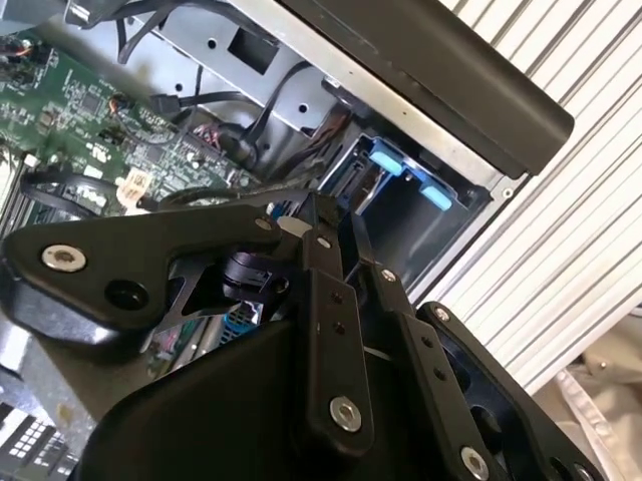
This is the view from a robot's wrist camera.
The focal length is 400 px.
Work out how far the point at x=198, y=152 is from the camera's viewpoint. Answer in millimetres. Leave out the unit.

320

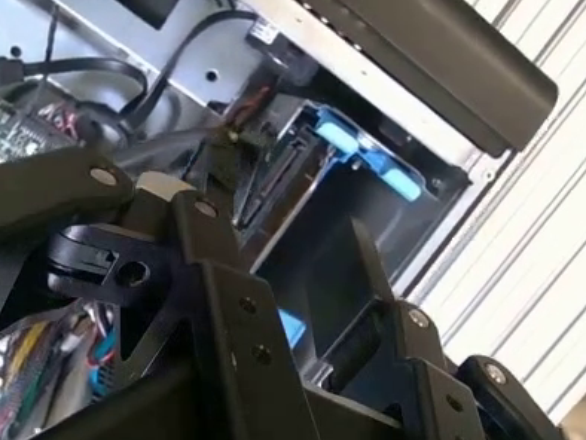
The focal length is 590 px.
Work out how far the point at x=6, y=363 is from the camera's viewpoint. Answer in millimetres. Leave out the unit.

275

